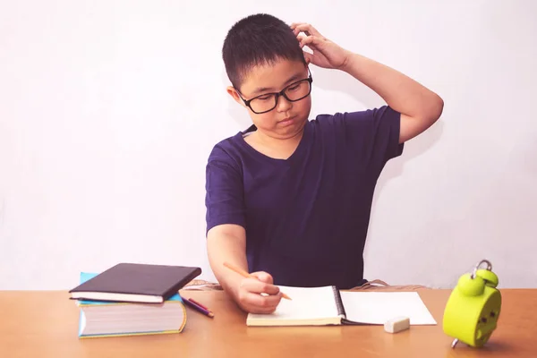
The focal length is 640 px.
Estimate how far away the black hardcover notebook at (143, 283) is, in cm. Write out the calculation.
Edge pixels: (69, 293), (201, 270)
True span ~ 22.9 cm
Span in the image = sqrt((201 - 69)**2 + (293 - 270)**2) = 134 px
Depth = focal length * true span / span in the image = 640 * 22.9 / 134 = 109.4 cm
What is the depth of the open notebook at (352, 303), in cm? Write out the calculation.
Edge pixels: (248, 314), (430, 313)
True span ~ 33.1 cm
Span in the image = sqrt((430 - 248)**2 + (314 - 313)**2) = 182 px
Depth = focal length * true span / span in the image = 640 * 33.1 / 182 = 116.4 cm
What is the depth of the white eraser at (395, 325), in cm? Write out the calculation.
Edge pixels: (383, 327), (410, 321)
True span ~ 4.5 cm
Span in the image = sqrt((410 - 383)**2 + (327 - 321)**2) = 28 px
Depth = focal length * true span / span in the image = 640 * 4.5 / 28 = 102.9 cm
